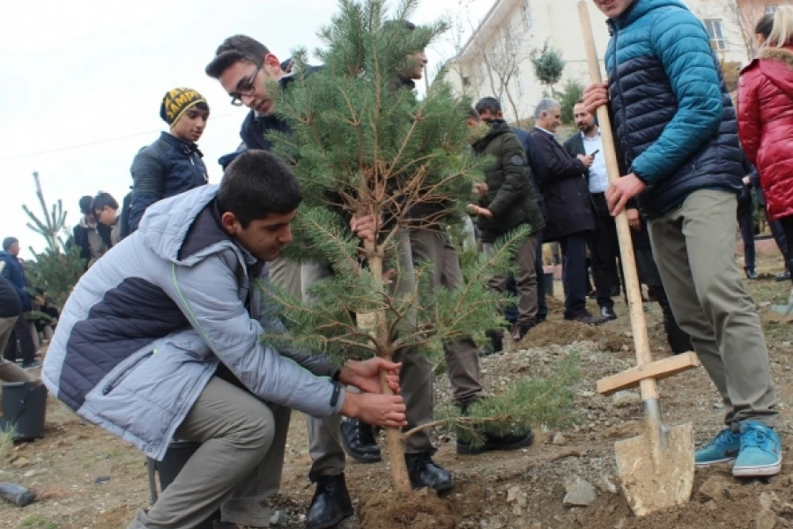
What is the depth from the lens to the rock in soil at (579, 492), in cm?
294.5
